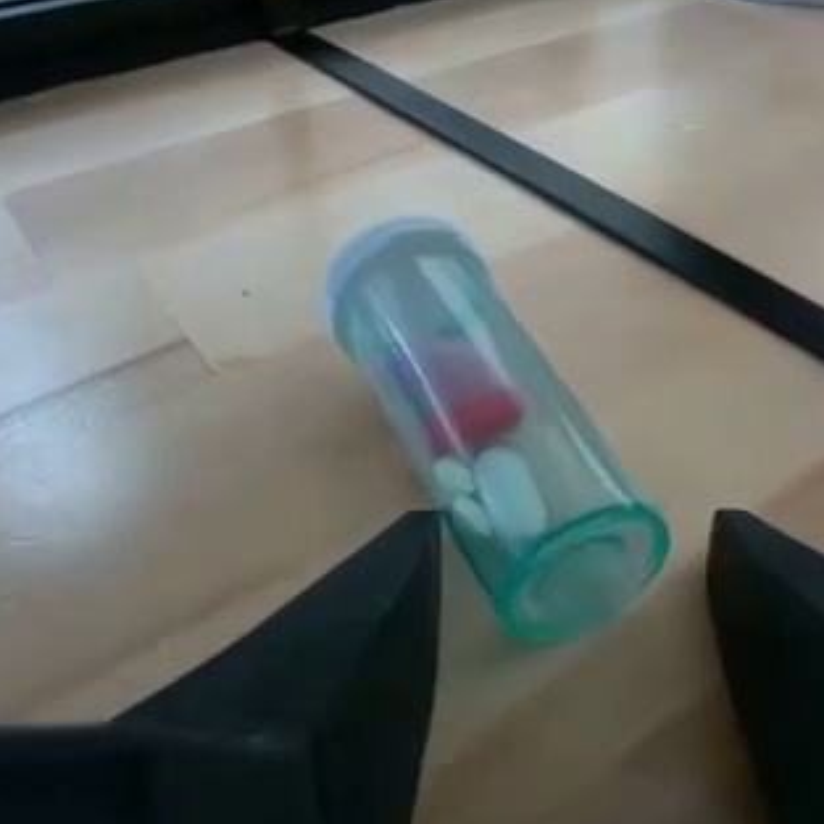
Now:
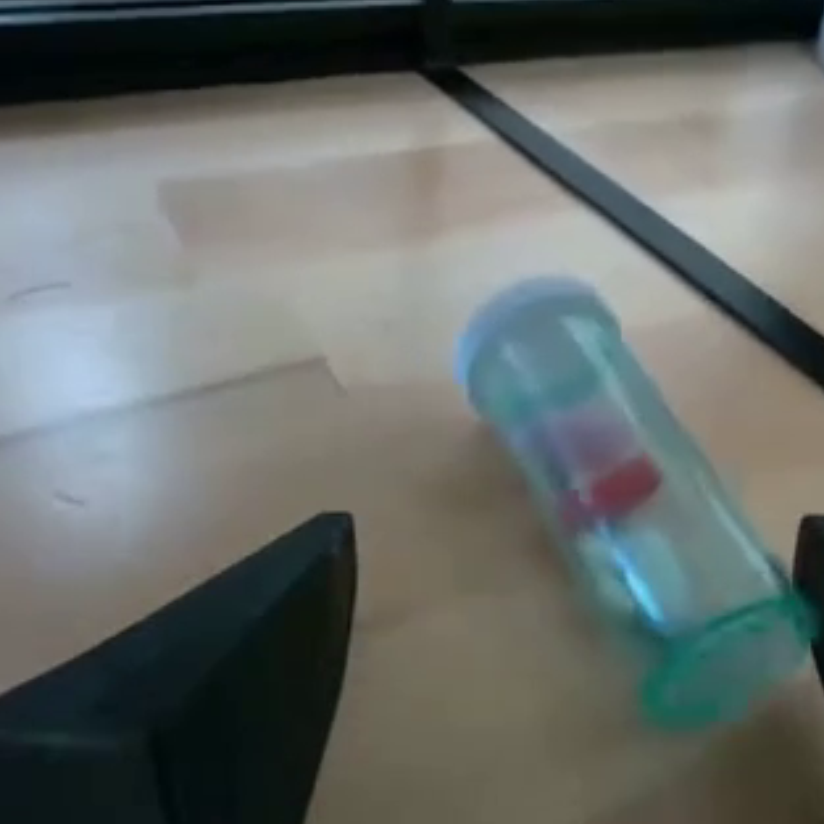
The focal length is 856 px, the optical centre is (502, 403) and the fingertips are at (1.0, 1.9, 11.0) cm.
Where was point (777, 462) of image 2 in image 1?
[647, 368]
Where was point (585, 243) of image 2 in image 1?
[451, 185]
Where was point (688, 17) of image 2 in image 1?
out of view
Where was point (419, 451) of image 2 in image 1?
[295, 413]
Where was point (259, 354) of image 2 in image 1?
[121, 345]
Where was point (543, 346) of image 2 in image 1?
[401, 289]
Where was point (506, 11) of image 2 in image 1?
out of view
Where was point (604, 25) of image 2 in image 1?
out of view
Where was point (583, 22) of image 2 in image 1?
out of view
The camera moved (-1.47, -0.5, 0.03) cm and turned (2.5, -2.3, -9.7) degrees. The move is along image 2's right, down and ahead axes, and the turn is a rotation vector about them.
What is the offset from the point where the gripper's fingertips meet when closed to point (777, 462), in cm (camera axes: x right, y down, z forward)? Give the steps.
Match in image 1: (647, 368)
Lens distortion: small
With the camera's turn undone = (647, 368) rotated by (-2.5, 2.3, 9.7) degrees = (683, 433)
Parallax in x = 683 - 777 = -94 px
Pixels from centre = 683 - 502 = 181 px
Depth = (focal length * move right - pixels from centre * move ahead) / parallax = (856 * (-1.47) - 181 * 0.03) / (-94) = (-1258.32 - 5.43) / (-94) = -1263.75 / (-94) = 13.4 cm
Right of the camera = (x - centre x) * depth / focal length = (777 - 502) * 13.4 / 856 = 4.3 cm
Down from the camera = (y - centre y) * depth / focal length = (462 - 403) * 13.4 / 856 = 0.9 cm
Offset = (right, down, depth) - fingertips = (4.3, 0.9, 13.4) - (1.0, 1.9, 11.0) = (3.3, -1.0, 2.4) cm
Between the fingers? no
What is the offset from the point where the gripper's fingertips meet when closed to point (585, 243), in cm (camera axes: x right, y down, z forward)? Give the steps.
Match in image 1: (451, 185)
Lens distortion: small
With the camera's turn undone = (451, 185) rotated by (-2.5, 2.3, 9.7) degrees = (520, 222)
Parallax in x = 520 - 585 = -65 px
Pixels from centre = 520 - 502 = 18 px
Depth = (focal length * move right - pixels from centre * move ahead) / parallax = (856 * (-1.47) - 18 * 0.03) / (-65) = (-1258.32 - 0.54) / (-65) = -1258.86 / (-65) = 19.4 cm
Right of the camera = (x - centre x) * depth / focal length = (585 - 502) * 19.4 / 856 = 1.9 cm
Down from the camera = (y - centre y) * depth / focal length = (243 - 403) * 19.4 / 856 = -3.6 cm
Offset = (right, down, depth) - fingertips = (1.9, -3.6, 19.4) - (1.0, 1.9, 11.0) = (0.9, -5.5, 8.4) cm
Between the fingers? no
